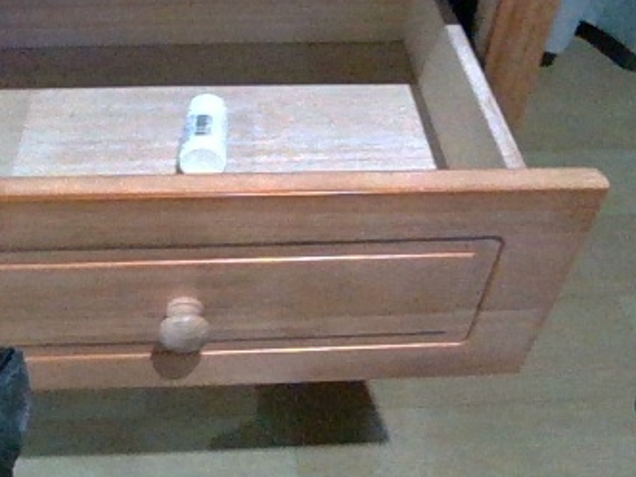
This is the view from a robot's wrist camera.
front-most of the medicine bottle near (x=200, y=131), the drawer near (x=167, y=269): drawer
point (x=154, y=186) to the medicine bottle near (x=200, y=131) dist (inches): 5.9
line length the drawer near (x=167, y=269) to point (x=629, y=121) (inches): 34.8
camera proximity point (x=20, y=133) vs point (x=629, y=121): point (x=20, y=133)
range point (x=94, y=142) to point (x=20, y=133) (inches): 2.0
measured depth of point (x=113, y=309) (inches): 13.6
